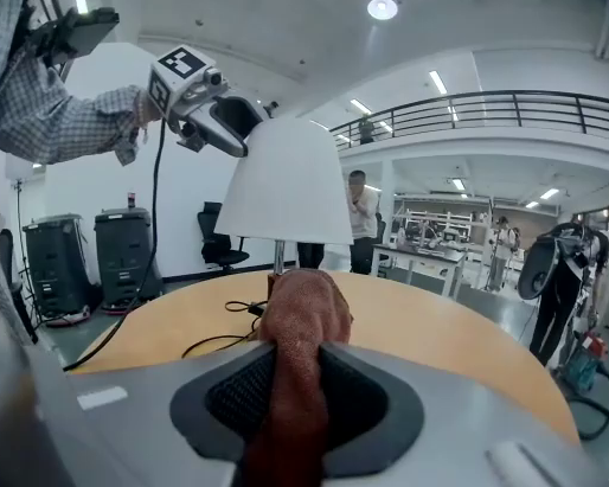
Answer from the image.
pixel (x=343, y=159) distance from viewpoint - 4.10 m
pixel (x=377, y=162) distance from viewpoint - 3.50 m
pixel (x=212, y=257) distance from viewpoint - 2.08 m
